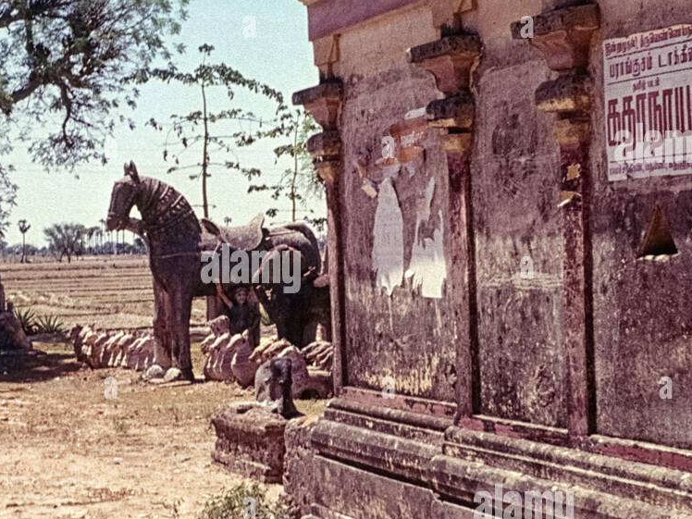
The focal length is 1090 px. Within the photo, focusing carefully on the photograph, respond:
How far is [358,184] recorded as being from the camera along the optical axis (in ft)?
21.8

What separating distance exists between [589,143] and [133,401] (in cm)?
1008

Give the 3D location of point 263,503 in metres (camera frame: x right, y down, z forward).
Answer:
(-0.56, 1.66, 7.34)

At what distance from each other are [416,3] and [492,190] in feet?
3.99

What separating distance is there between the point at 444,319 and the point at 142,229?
11334 millimetres

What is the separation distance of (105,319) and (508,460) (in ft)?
90.1

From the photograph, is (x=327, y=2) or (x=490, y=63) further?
(x=327, y=2)

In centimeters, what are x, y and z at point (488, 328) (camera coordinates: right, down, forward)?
(71, 35, 555)

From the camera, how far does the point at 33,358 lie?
764 inches

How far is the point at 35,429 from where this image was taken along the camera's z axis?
11.7 metres

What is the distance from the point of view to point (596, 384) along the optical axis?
489 centimetres

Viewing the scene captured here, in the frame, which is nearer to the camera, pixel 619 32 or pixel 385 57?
pixel 619 32

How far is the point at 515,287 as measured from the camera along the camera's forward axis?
5.36m

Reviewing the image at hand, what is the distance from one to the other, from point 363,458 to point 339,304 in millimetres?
1086

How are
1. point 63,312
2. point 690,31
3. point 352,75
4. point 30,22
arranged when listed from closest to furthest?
1. point 690,31
2. point 352,75
3. point 30,22
4. point 63,312

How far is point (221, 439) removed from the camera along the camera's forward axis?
31.3ft

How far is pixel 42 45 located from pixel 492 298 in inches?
812

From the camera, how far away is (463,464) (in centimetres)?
546

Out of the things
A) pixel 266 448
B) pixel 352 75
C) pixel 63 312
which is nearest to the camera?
pixel 352 75

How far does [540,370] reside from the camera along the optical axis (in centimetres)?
523

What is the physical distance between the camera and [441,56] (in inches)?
219

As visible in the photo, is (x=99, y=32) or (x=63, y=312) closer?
(x=99, y=32)

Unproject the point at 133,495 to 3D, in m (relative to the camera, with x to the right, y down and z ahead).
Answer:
(-1.66, 1.85, 8.36)
